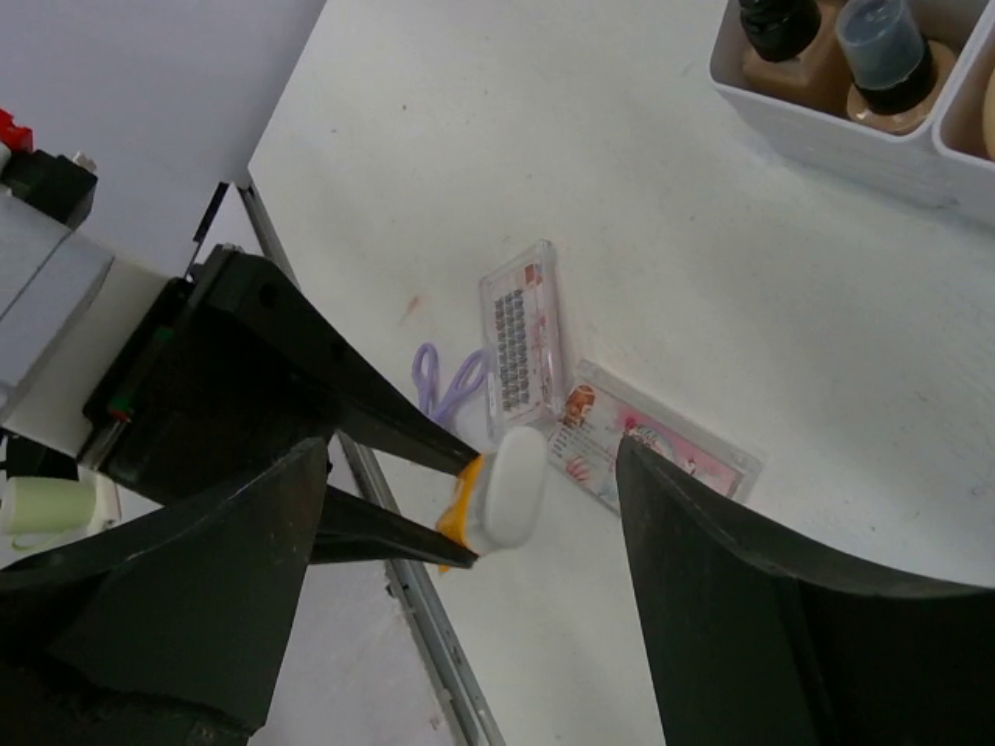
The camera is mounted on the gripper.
The lateral move that lines the hand up with the white box at <904, 167> is 15 centimeters to the right.
Ignoring sideways offset, the white box at <904, 167> is ahead of the fingertips along the gripper's pointing direction by 12 centimeters.
